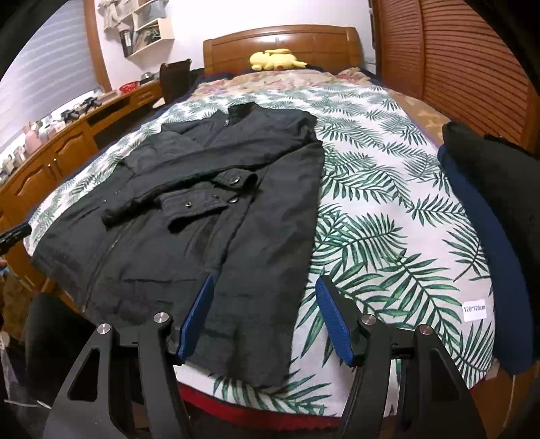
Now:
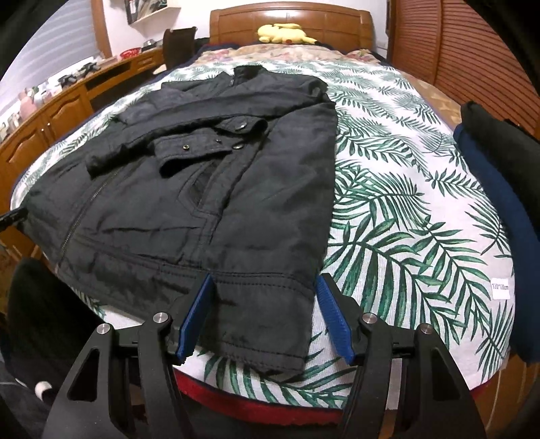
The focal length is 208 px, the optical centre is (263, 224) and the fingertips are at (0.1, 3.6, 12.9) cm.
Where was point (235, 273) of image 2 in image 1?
[231, 316]
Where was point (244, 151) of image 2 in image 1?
[238, 205]
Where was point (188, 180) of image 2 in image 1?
[192, 238]
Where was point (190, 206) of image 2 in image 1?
[195, 262]
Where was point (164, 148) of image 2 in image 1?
[169, 206]
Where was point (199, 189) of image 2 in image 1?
[201, 248]
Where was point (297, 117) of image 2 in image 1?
[286, 162]
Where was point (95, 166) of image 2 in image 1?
[109, 218]
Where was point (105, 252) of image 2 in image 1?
[127, 298]
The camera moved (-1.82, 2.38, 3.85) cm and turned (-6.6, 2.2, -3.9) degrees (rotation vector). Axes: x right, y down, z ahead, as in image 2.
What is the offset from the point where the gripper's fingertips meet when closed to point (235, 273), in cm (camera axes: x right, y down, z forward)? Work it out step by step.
In image 1: (231, 316)
Lens distortion: too large to triangulate
Depth ≈ 12.0 cm
Right of the camera = (x − centre x) × depth ÷ focal length = (235 − 263) × 12.0 ÷ 208 = -1.6 cm
Down from the camera = (y − centre y) × depth ÷ focal length = (273 − 224) × 12.0 ÷ 208 = 2.8 cm
From the fingertips = (right, down, depth) − fingertips = (-1.6, 2.8, 12.0) − (0.1, 3.6, 12.9) = (-1.7, -0.8, -0.9) cm
Would the fingertips close on that exact spot? yes
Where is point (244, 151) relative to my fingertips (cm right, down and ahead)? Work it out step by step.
In image 1: (238, 205)
Lens distortion: too large to triangulate
Depth ≈ 21.3 cm
Right of the camera ≈ -2.1 cm
Down from the camera ≈ -7.8 cm
From the fingertips = (right, down, depth) − fingertips = (-2.1, -7.8, 21.3) − (0.1, 3.6, 12.9) = (-2.2, -11.4, 8.4) cm
Would the fingertips close on that exact spot? no
